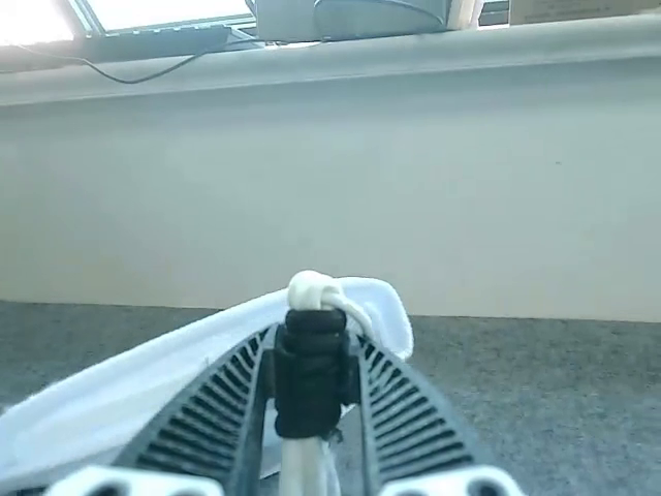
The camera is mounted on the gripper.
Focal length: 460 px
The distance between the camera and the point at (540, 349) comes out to 425 mm.
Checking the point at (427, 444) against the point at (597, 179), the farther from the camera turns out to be the point at (597, 179).
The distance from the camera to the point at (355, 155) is 444 mm.
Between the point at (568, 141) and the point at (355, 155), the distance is 188 mm.
